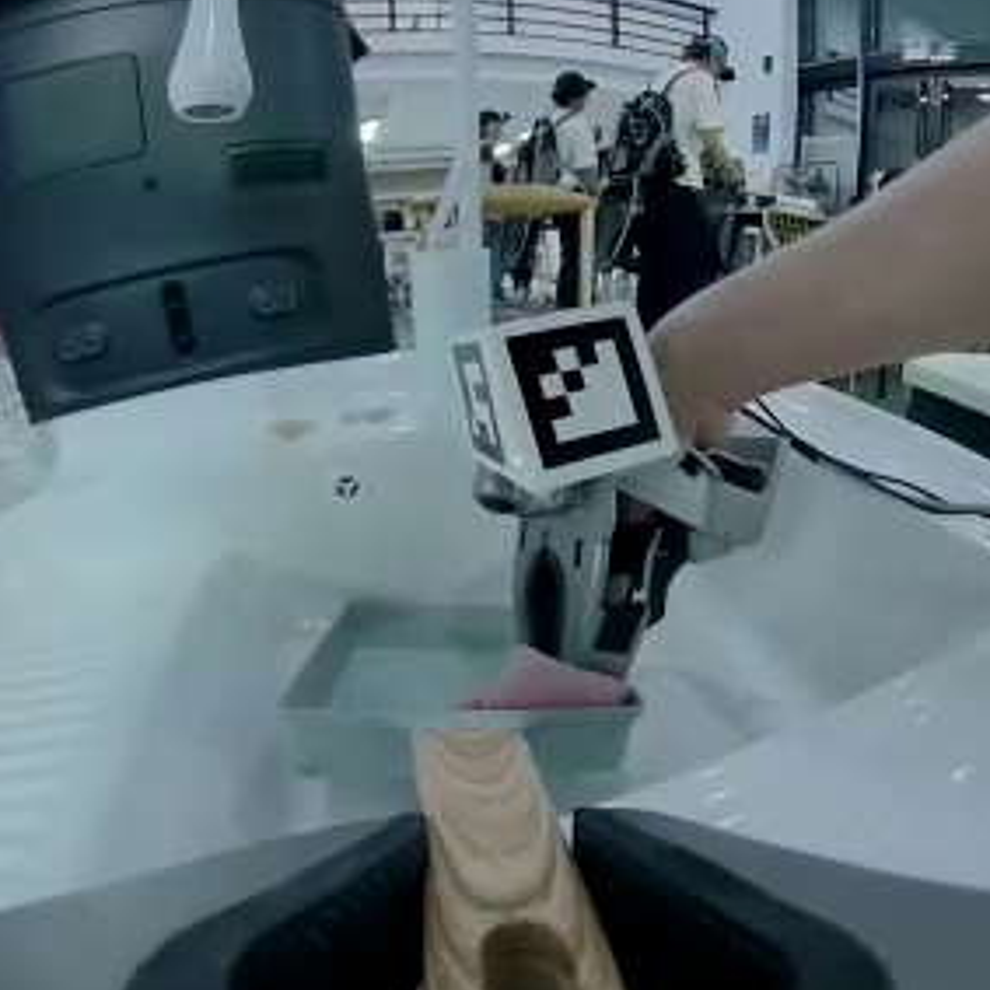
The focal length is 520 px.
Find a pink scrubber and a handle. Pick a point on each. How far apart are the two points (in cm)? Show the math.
Pink scrubber: pixel (536, 680), depth ≈ 23.4 cm
Handle: pixel (543, 974), depth ≈ 7.4 cm
Offset across the image ≈ 1.5 cm
Depth offset = 23.4 − 7.4 = 16.0 cm
Straight-line distance = √(offset across the image² + depth offset²) = √(1.5² + 16.0²) = 16.1 cm
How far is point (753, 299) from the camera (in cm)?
20.9
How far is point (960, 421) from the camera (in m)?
0.552
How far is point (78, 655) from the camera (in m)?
0.232
